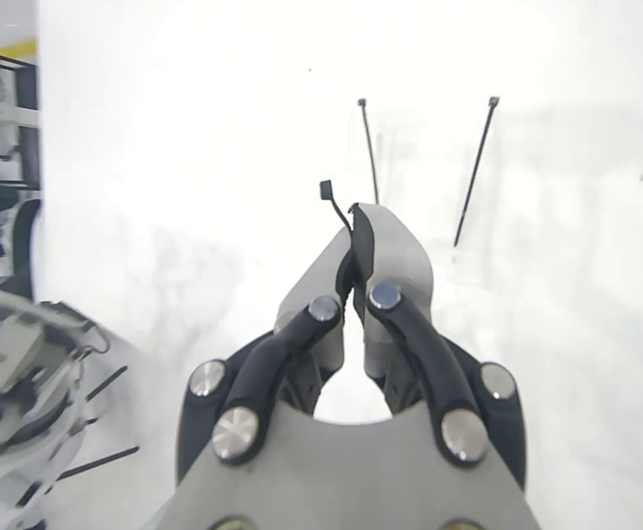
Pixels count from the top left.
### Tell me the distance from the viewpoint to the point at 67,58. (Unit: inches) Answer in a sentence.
The camera is separated from the point at 67,58 by 18.1 inches.

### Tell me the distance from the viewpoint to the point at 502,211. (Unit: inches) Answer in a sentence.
The camera is separated from the point at 502,211 by 7.0 inches.

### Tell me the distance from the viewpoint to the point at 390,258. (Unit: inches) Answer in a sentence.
The camera is separated from the point at 390,258 by 3.8 inches.

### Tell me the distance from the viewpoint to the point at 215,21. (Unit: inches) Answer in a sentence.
The camera is separated from the point at 215,21 by 11.4 inches.

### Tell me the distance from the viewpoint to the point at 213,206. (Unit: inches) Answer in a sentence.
The camera is separated from the point at 213,206 by 13.9 inches.

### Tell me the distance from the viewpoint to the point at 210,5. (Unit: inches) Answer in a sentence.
The camera is separated from the point at 210,5 by 11.3 inches.

